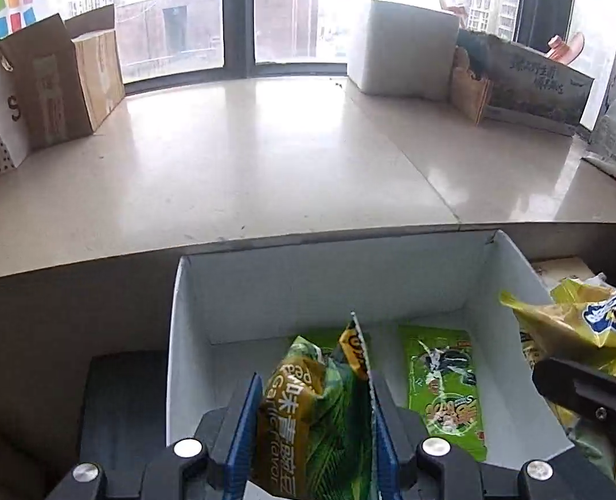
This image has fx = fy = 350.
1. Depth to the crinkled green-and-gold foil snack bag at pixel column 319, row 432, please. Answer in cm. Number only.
9.3
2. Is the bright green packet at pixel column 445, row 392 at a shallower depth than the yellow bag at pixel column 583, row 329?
No.
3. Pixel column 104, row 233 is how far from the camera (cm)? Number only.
27.0
